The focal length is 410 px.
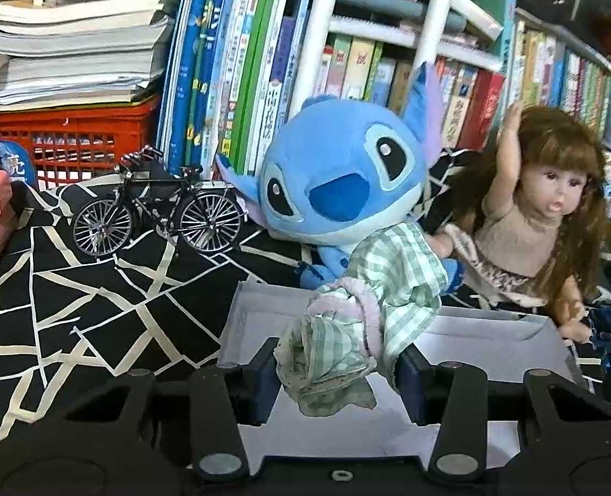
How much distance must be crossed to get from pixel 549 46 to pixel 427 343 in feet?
1.360

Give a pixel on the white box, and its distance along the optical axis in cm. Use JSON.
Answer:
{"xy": [496, 342], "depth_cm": 34.9}

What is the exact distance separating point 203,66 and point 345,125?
159mm

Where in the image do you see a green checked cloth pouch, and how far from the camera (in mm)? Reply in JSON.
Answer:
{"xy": [371, 309], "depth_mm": 133}

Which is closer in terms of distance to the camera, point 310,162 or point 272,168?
point 310,162

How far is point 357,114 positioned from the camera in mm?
314

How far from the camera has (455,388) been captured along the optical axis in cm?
8.4

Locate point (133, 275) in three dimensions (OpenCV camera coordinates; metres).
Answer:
(-0.162, 0.026, 0.355)

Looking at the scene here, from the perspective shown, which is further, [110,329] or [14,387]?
[110,329]

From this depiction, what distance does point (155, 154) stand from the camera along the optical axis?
1.231 ft

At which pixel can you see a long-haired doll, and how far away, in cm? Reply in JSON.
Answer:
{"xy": [533, 223], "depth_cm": 37.6}

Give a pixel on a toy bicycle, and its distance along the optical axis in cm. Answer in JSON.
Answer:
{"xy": [158, 218], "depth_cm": 38.6}

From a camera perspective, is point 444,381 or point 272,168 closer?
point 444,381

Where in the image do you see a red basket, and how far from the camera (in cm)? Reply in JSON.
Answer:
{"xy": [68, 136], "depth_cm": 35.5}

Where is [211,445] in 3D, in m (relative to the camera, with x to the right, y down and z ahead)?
(-0.017, 0.035, 0.064)

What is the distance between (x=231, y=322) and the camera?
29.1cm

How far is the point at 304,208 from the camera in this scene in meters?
0.323

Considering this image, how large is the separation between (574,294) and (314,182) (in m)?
0.316

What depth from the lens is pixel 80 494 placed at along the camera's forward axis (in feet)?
0.150

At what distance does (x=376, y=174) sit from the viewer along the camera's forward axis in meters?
0.307

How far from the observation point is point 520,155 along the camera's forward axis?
1.159 ft

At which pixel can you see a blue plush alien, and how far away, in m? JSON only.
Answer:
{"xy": [344, 185], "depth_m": 0.306}

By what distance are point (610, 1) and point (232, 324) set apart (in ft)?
2.770
